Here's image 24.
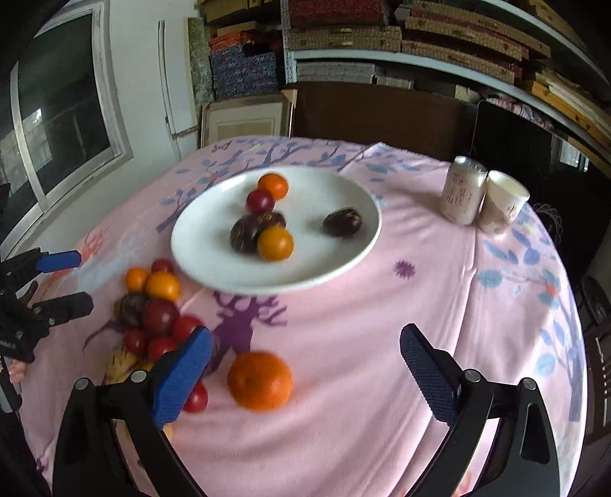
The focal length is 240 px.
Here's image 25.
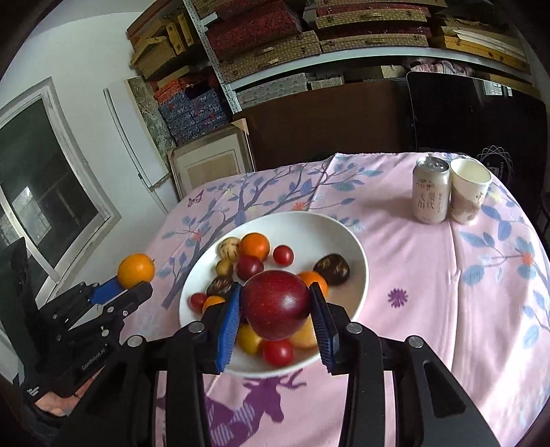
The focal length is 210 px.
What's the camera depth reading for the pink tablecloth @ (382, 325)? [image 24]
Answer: Approximately 20 centimeters.
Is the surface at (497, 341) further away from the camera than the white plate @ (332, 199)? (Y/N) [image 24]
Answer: N.
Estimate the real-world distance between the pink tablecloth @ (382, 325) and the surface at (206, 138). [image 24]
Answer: Approximately 149 centimeters.
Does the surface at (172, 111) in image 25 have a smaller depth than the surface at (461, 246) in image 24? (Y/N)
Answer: N.
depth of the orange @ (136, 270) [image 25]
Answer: Approximately 16 centimeters.
